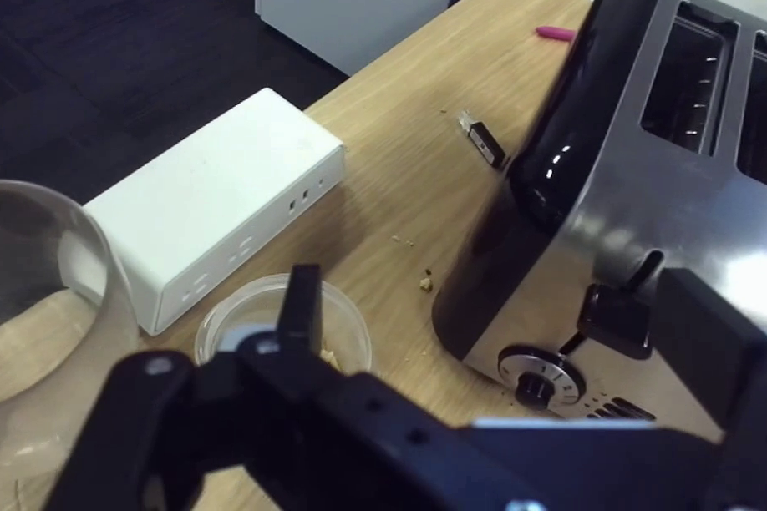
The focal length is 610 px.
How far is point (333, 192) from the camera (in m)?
0.472
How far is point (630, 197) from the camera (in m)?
0.281
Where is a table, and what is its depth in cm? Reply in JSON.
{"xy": [414, 184], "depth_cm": 49.3}
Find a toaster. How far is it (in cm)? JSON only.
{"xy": [679, 197], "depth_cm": 28.3}
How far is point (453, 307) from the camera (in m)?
0.373
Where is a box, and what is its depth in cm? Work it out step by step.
Position in the image: (220, 194)
Opposite edges: (179, 142), (254, 254)
Size in the image = √((254 - 179)² + (254 - 142)²) = 135 px
Real size ≈ 8.8 cm
Distance from the camera = focal length · real size / size in the image = 610 · 8.8 / 135 = 39.8 cm
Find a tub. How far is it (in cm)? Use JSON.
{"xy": [347, 326], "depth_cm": 35.4}
